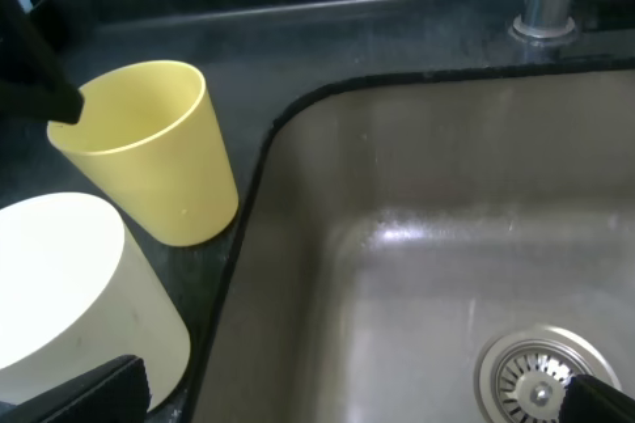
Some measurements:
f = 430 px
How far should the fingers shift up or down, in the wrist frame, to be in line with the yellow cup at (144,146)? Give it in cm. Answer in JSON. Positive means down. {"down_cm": -1.9}
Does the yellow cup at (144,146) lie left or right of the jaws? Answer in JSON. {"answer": "left"}
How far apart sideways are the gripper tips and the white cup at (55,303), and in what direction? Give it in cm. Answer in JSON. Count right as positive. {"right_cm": -9.9}
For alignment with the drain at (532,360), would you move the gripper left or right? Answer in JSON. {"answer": "right"}
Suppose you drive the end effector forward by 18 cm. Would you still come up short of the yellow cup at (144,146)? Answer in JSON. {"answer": false}
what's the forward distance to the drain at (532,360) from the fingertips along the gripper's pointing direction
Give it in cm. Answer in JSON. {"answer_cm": 21.7}
